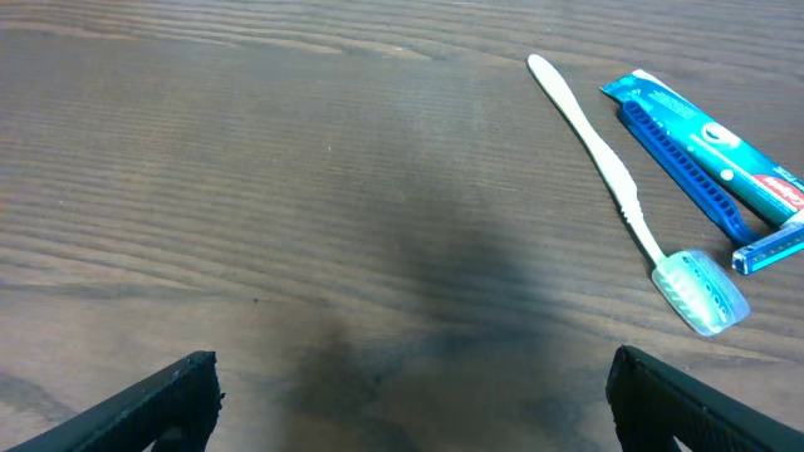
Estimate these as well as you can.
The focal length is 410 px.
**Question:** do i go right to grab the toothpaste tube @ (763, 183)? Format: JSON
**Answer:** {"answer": true}

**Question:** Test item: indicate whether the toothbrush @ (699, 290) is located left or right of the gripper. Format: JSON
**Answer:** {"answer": "right"}

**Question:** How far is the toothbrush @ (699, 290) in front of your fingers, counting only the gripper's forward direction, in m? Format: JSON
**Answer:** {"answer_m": 0.077}

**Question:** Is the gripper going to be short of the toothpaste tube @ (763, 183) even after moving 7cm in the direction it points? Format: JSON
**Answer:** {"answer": true}

